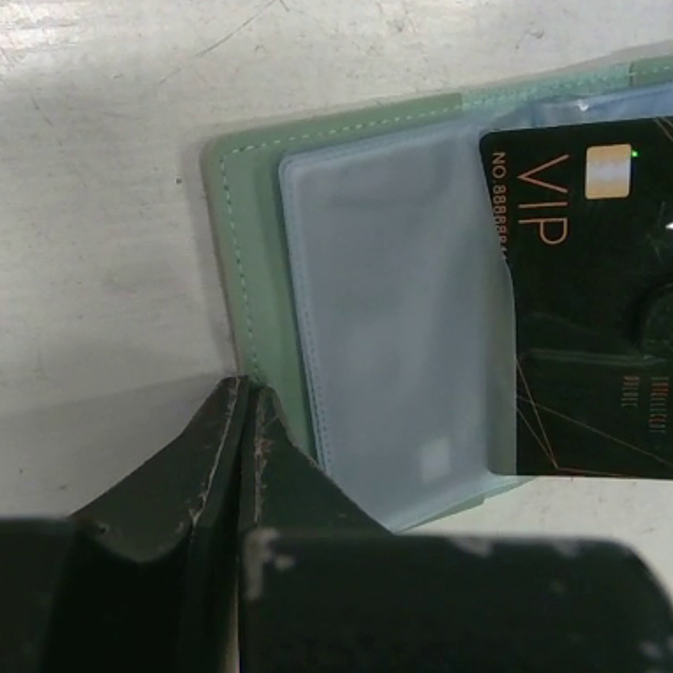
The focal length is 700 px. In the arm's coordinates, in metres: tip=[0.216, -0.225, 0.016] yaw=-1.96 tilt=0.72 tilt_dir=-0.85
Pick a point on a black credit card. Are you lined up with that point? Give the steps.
Black credit card: pixel (610, 210)
Going straight down, the gripper lands at: (242, 393)
Gap right in the picture ≈ 0.073 m
Gap up in the picture ≈ 0.041 m
Picture right, in the arm's axes = (cos(yaw), sin(yaw)) = (cos(-1.96), sin(-1.96)) = (-0.379, -0.925)
Picture up, in the arm's axes = (-sin(yaw), cos(yaw)) = (0.925, -0.379)
Move = gap right × picture right + gap up × picture up = 0.073 × (-0.379, -0.925) + 0.041 × (0.925, -0.379) = (0.010, -0.083) m
New position = tip + move = (0.216, -0.225) + (0.010, -0.083) = (0.226, -0.308) m
Length of the move = √(0.010² + (-0.083)²) = 0.084 m
Lined up (within 0.02 m)? 0.084 ≥ 0.02, so no
